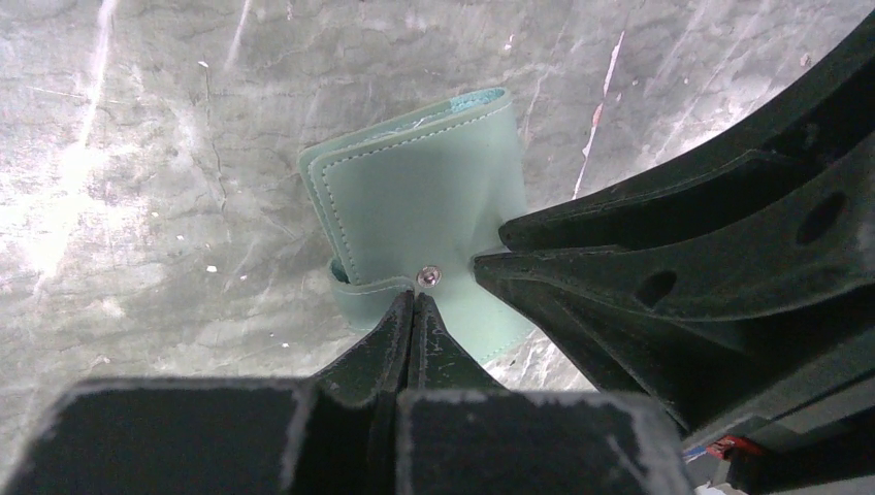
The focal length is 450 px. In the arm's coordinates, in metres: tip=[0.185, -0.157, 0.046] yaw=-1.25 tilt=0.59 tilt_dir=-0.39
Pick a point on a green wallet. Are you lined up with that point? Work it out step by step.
Green wallet: at (414, 180)
Where the gripper would land: (408, 288)
Error right in the picture: about 0.002 m
Error up in the picture: about 0.039 m
Picture right, in the arm's axes = (cos(yaw), sin(yaw)) = (cos(-1.25), sin(-1.25)) = (0.315, -0.949)
Picture up, in the arm's axes = (-sin(yaw), cos(yaw)) = (0.949, 0.315)
Move = error right * picture right + error up * picture up = 0.002 * (0.315, -0.949) + 0.039 * (0.949, 0.315) = (0.038, 0.010) m
New position = tip + move = (0.185, -0.157) + (0.038, 0.010) = (0.223, -0.147) m
Distance to move = sqrt(0.038^2 + 0.010^2) = 0.039 m
Lined up (within 0.02 m)? 0.039 >= 0.02, so no
